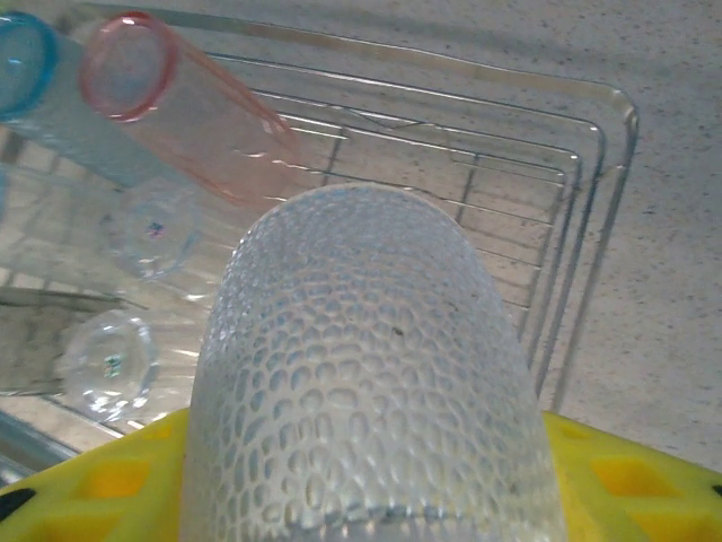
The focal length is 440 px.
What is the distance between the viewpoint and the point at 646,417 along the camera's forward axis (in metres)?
0.30

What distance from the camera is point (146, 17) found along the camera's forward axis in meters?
0.23

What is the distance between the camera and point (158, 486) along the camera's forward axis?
6.4 cm

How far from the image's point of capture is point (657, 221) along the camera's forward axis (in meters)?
0.32

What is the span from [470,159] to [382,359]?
31.9 centimetres

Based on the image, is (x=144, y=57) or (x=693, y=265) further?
(x=693, y=265)

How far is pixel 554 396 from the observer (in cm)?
31.4

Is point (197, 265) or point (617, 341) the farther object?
point (617, 341)

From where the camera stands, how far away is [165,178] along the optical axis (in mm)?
276

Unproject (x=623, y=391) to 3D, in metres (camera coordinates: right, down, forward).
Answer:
(0.181, 0.080, 0.305)

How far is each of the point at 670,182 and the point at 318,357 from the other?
1.153 ft

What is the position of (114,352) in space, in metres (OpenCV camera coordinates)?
(-0.152, 0.047, 0.269)

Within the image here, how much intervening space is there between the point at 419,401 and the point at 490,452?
1.2cm

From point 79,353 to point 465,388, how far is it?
286 mm

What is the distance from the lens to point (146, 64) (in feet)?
0.75

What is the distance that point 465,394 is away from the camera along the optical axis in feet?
0.21

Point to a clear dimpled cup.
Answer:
(367,384)

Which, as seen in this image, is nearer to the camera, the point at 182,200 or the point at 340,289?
the point at 340,289
